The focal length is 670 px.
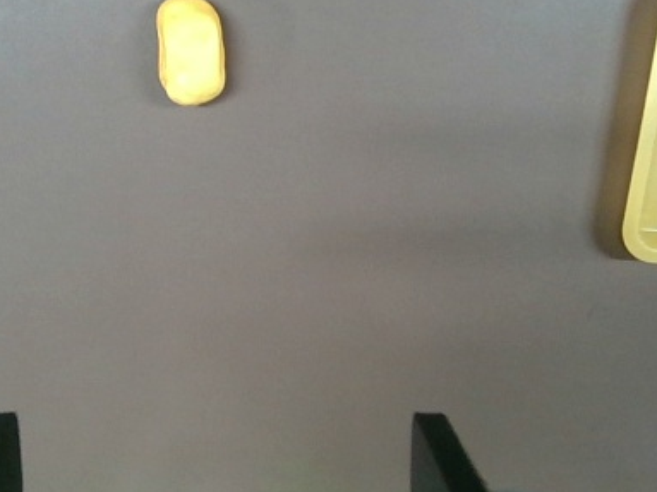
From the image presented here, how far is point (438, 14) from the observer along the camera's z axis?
591 millimetres

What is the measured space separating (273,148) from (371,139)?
0.09 m

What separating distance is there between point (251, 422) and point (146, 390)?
0.370 feet

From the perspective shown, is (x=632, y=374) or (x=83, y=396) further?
(x=632, y=374)

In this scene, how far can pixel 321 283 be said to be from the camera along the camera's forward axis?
0.66 m

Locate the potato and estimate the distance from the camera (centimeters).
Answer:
(189, 48), 51.9 centimeters

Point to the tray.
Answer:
[647, 131]

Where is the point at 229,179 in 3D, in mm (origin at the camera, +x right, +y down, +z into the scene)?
(-94, -63, 615)

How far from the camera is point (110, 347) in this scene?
0.65 metres

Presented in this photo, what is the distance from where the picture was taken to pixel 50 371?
656mm

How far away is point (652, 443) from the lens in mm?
742

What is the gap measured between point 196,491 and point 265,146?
377 millimetres

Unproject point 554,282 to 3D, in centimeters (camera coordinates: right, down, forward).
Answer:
(22.0, 3.4, 68.0)

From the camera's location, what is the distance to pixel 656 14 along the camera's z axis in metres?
0.61

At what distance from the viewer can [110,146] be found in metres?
0.59

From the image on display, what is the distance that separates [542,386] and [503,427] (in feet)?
0.20

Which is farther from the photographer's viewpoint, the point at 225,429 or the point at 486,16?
the point at 225,429

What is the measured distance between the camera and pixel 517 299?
68.1cm

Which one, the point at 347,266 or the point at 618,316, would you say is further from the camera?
the point at 618,316
